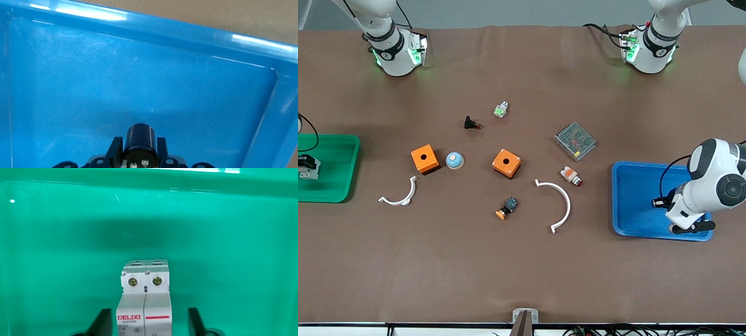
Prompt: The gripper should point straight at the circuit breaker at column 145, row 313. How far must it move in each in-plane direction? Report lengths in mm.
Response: left by 0 millimeters; up by 21 millimeters

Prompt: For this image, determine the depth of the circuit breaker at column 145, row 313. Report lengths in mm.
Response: 125 millimeters

